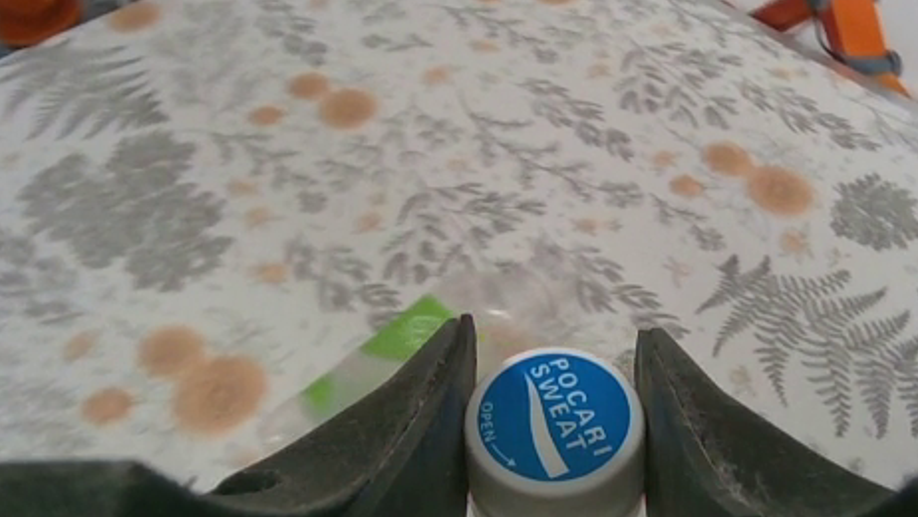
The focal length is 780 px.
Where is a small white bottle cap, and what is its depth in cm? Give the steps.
Position in the image: (553, 426)
Endpoints: (469, 460), (642, 460)
Size in the image = 642 - 469 = 173 px
Physical size ≈ 2.6 cm
Distance = focal length × physical size / size in the image = 780 × 2.6 / 173 = 11.7 cm
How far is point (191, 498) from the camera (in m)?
0.041
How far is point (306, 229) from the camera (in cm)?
46.7
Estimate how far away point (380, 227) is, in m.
0.467
